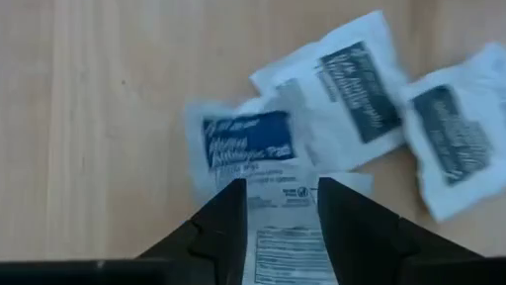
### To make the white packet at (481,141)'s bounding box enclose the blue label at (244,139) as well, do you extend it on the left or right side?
left

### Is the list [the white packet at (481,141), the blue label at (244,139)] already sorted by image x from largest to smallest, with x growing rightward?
yes

